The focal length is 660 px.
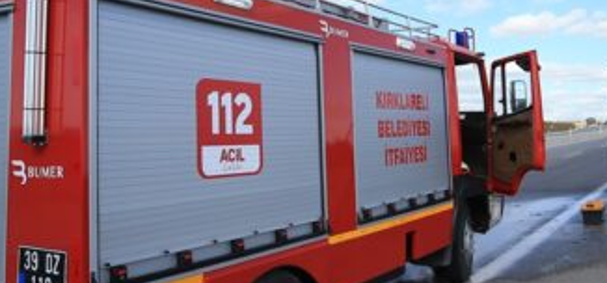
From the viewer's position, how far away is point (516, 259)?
8134mm

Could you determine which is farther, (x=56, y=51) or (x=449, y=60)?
(x=449, y=60)

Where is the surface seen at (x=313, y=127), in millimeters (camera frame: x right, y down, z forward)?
(93, -107, 4925)

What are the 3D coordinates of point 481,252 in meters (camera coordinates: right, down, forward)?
(2.37, 1.47, 8.72)

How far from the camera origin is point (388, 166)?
593 cm

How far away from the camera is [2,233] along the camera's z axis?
3734 mm

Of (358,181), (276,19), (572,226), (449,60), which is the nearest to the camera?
(276,19)

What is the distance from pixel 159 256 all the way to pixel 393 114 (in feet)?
9.74

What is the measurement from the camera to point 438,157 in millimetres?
6978

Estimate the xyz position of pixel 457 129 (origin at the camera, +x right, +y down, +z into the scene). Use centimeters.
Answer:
(174, -13, 734)

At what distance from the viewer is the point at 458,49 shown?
759cm

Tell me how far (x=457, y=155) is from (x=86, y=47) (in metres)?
4.86

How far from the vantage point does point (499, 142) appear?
318 inches

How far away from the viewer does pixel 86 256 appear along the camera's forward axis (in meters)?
3.33

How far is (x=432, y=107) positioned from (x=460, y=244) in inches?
60.9

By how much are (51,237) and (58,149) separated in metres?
0.42

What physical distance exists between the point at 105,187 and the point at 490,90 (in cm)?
573

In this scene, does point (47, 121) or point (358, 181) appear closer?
point (47, 121)

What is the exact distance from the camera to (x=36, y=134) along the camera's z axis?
339 centimetres

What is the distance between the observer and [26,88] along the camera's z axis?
3.40 meters

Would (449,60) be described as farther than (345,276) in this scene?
Yes

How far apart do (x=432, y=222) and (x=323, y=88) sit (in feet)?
7.54

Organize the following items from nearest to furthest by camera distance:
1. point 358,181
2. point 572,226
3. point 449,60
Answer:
1. point 358,181
2. point 449,60
3. point 572,226
